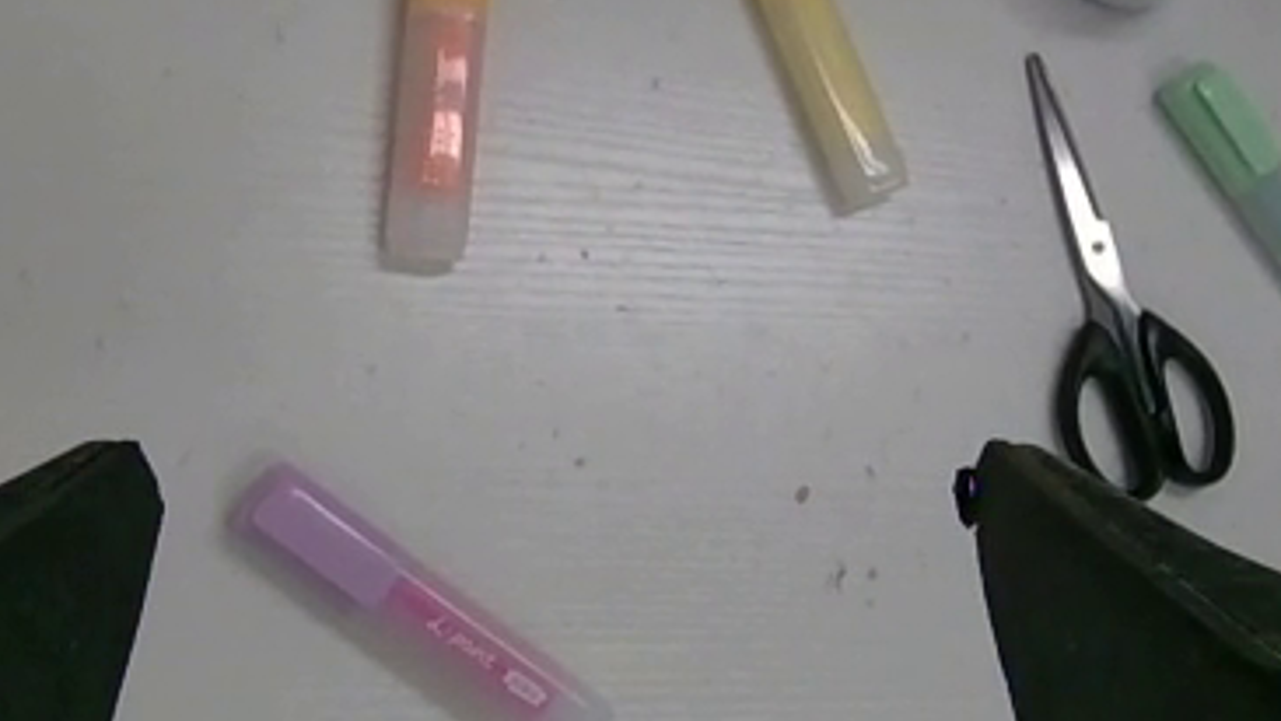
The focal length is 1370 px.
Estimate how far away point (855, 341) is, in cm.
43.4
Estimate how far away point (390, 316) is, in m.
0.392
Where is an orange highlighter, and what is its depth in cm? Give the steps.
Location: (439, 75)
Opposite edges: (394, 70), (481, 78)
Span in pixels = sqrt((481 - 394)**2 + (78 - 70)**2) = 87 px
Real span ~ 2.5 cm
Depth = focal length * real span / span in pixels = 1370 * 2.5 / 87 = 39.4 cm
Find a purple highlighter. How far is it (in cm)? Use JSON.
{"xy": [418, 621], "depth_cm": 36.6}
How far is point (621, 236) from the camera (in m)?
0.418
